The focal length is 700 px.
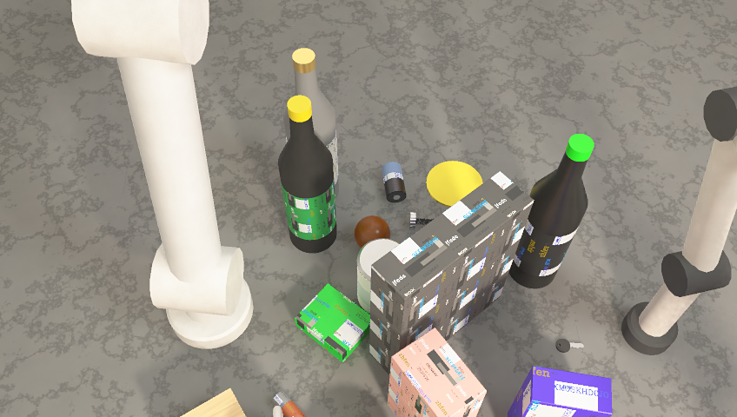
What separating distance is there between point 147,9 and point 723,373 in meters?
0.893

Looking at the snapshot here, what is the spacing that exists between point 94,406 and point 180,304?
0.642 ft

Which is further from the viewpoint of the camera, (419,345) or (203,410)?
(203,410)

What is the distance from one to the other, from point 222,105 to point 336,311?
0.481 metres

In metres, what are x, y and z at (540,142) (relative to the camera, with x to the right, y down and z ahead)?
(0.302, -0.116, 1.227)

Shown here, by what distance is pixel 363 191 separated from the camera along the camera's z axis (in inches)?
45.86

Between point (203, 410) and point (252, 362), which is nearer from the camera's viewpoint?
point (203, 410)

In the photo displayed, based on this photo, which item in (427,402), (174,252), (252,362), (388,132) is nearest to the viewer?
(427,402)

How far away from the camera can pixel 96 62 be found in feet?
4.370

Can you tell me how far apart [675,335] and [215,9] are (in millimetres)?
1046

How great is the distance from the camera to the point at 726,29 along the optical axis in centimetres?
139.6

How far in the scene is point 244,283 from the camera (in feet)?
3.369

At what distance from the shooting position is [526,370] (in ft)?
3.248

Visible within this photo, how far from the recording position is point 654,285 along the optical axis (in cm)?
106.8

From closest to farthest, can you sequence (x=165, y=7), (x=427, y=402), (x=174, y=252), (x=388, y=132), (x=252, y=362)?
1. (x=165, y=7)
2. (x=427, y=402)
3. (x=174, y=252)
4. (x=252, y=362)
5. (x=388, y=132)

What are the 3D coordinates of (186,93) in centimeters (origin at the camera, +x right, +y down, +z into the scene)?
(-19.1, -12.1, 72.9)

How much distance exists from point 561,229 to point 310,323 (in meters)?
0.373

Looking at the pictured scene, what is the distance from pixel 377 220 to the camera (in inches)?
42.03

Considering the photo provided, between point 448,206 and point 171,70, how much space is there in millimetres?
573

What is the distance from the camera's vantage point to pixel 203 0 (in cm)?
70.1

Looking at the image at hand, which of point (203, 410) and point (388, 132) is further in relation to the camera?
point (388, 132)

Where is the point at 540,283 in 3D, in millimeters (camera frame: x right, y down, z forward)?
(259, 113, 1051)

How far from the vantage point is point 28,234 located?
111.3cm
